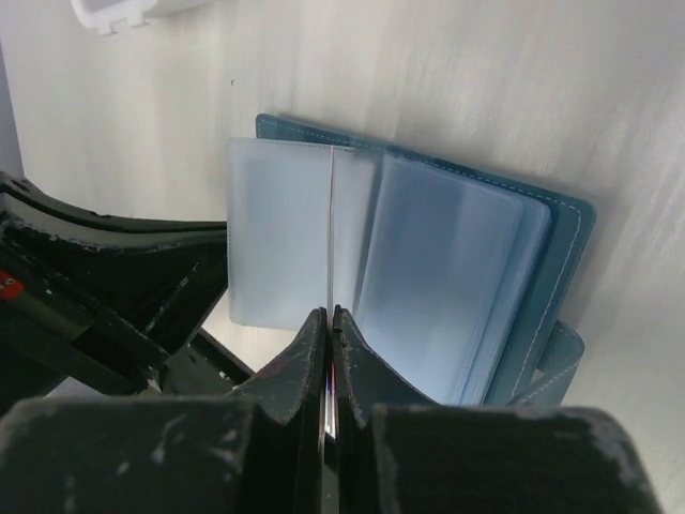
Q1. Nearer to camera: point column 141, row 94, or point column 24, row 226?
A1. Point column 24, row 226.

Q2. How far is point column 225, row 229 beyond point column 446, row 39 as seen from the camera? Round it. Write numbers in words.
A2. Six centimetres.

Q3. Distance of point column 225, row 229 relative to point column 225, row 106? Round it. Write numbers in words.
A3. Eight centimetres.

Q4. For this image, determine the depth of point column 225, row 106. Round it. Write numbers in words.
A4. Twenty-four centimetres.

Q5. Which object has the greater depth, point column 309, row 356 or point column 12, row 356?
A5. Point column 12, row 356.

